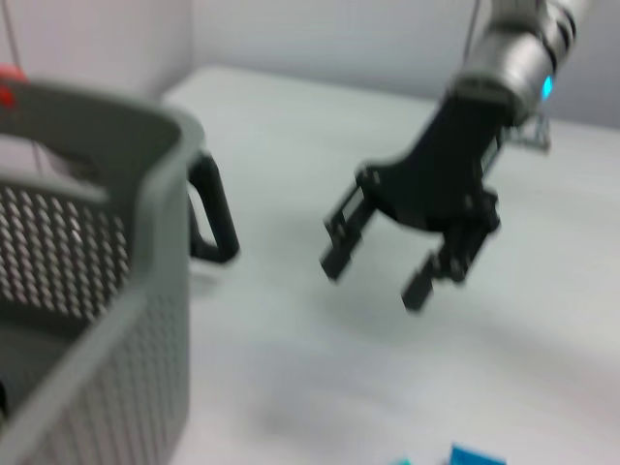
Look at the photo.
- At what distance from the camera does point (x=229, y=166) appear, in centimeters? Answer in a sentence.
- The camera is separated from point (x=229, y=166) by 64.1 cm.
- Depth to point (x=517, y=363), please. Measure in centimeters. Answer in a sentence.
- Point (x=517, y=363) appears at a camera distance of 42.3 cm.
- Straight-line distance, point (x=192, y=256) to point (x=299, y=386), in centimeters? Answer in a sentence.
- The segment joining point (x=192, y=256) and point (x=299, y=386) has a length of 13.4 cm.
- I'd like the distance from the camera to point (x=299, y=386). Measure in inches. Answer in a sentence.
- Measured from the camera, point (x=299, y=386) is 15.5 in away.
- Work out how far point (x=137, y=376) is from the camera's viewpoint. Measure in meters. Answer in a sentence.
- Point (x=137, y=376) has a depth from the camera of 0.243 m.
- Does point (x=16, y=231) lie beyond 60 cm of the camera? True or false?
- False.
